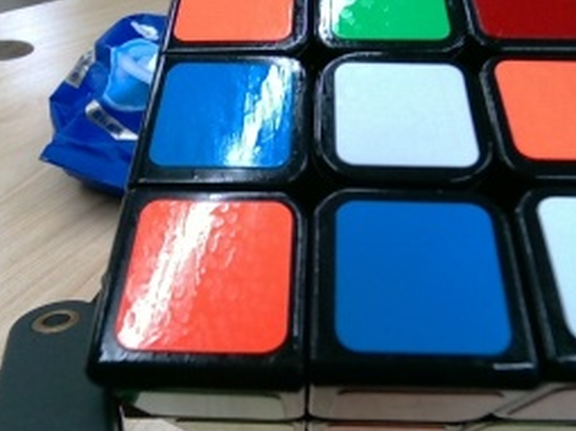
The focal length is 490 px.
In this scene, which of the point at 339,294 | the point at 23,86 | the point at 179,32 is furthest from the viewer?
the point at 23,86

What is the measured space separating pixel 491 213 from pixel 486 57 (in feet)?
0.097

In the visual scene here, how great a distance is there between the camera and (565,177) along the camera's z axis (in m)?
0.062

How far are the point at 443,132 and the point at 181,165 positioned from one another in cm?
3.6

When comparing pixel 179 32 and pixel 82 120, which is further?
pixel 82 120

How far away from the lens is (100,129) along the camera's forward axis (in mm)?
268

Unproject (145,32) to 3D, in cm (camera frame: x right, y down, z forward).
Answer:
(-10.5, -13.6, 36.9)

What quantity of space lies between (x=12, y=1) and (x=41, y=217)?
171.3cm

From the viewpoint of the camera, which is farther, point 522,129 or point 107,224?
point 107,224

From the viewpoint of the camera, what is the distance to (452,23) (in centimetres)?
7.7

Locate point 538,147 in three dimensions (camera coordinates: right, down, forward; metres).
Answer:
(0.034, -0.009, 0.065)

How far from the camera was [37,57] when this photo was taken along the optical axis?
1.380 ft

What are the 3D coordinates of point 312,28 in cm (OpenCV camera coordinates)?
(0.4, -3.0, 7.9)

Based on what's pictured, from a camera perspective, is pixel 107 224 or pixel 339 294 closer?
pixel 339 294

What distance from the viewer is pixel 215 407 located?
64 mm

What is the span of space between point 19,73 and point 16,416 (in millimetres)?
401

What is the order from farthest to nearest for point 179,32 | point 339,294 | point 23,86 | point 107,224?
1. point 23,86
2. point 107,224
3. point 179,32
4. point 339,294

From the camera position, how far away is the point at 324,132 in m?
0.068

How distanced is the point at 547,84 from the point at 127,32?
346mm

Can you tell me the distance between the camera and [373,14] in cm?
7.9

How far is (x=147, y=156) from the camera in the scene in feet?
0.224

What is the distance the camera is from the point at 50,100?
28.0 centimetres
